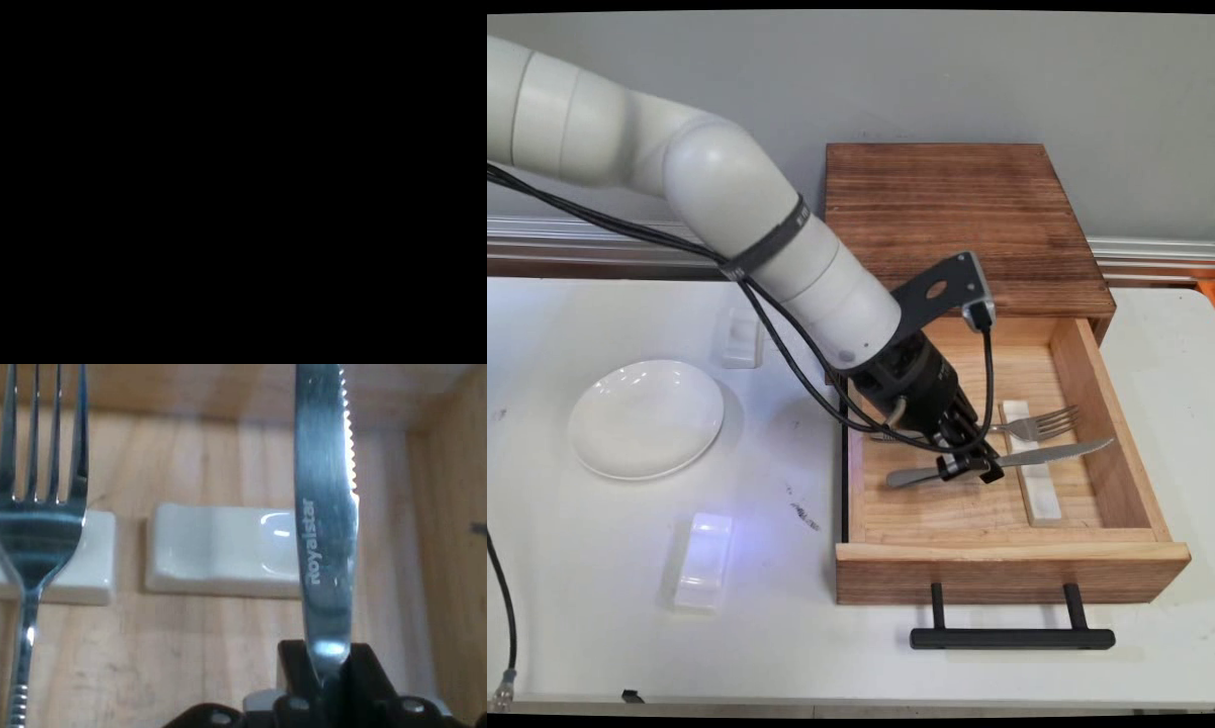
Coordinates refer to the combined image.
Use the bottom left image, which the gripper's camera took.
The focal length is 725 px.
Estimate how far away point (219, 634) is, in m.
0.278
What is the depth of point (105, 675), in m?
0.265
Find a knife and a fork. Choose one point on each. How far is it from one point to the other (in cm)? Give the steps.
Knife: pixel (327, 507), depth ≈ 17.7 cm
Fork: pixel (39, 530), depth ≈ 25.7 cm
Difference in the image plane ≈ 8.7 cm
Depth difference = 25.7 − 17.7 = 8.0 cm
Total distance = √(difference in the image plane² + depth difference²) = √(8.7² + 8.0²) = 11.8 cm
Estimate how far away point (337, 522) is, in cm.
17.6
